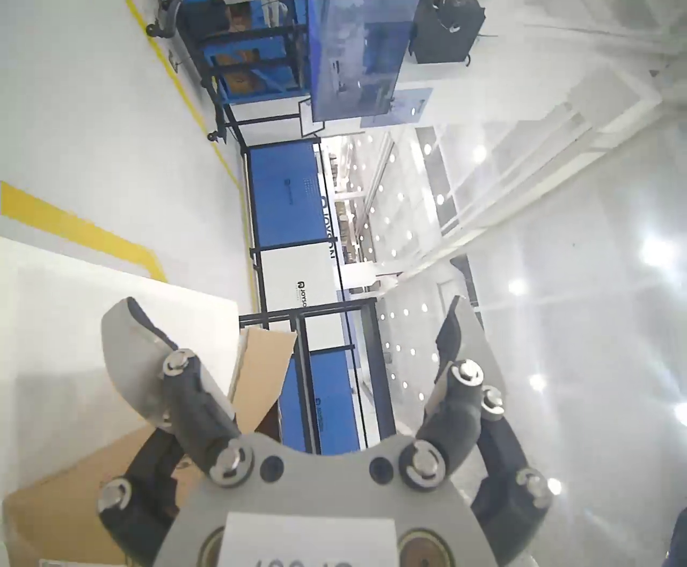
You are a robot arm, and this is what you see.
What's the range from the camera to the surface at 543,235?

Approximately 175.5 in.

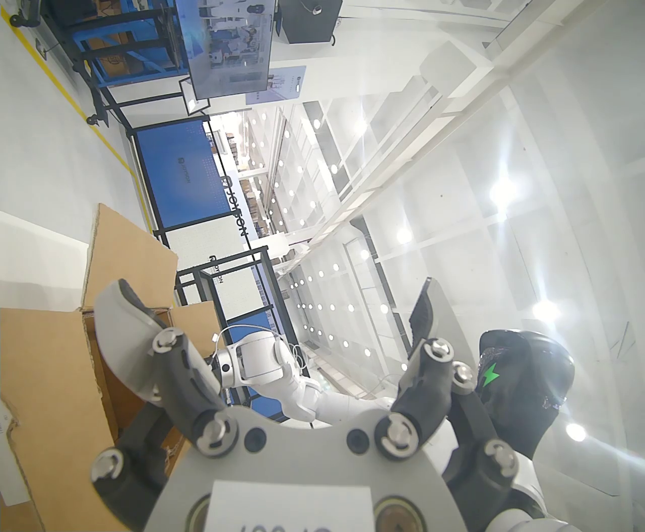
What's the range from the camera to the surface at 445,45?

Approximately 142.1 in.

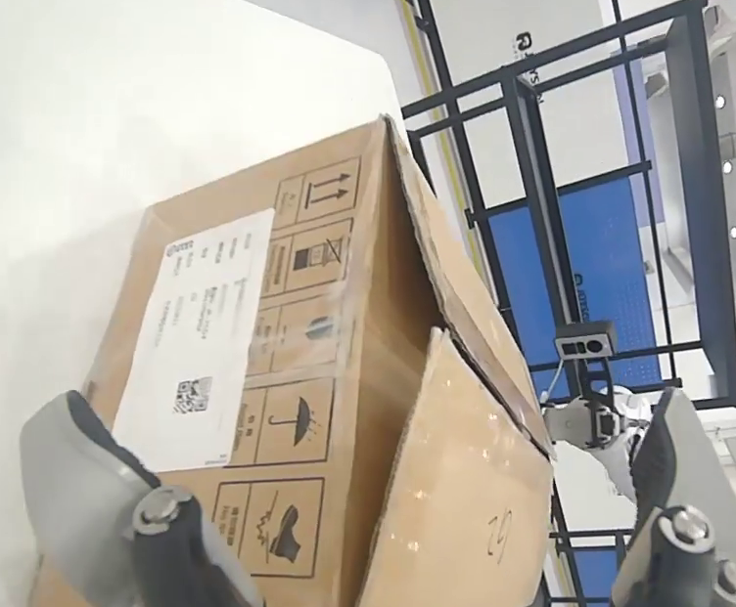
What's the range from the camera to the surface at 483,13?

Approximately 113.8 in.

